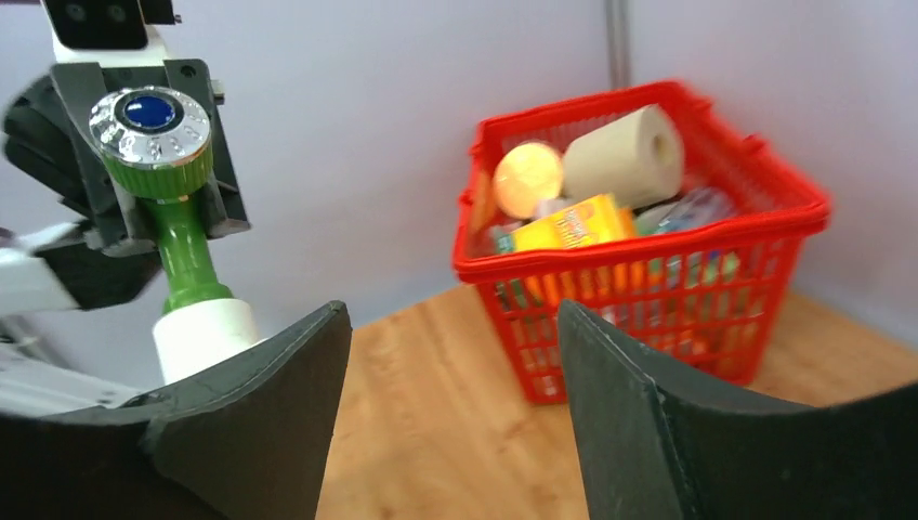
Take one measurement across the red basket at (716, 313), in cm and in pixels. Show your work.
Real size ≈ 30.6 cm
Edges: (452, 258), (827, 220)
Size in the image = √((827 − 452)² + (258 − 220)²) = 377 px
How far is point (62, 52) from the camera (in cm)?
24.7
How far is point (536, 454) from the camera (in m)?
0.51
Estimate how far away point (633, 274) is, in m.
0.42
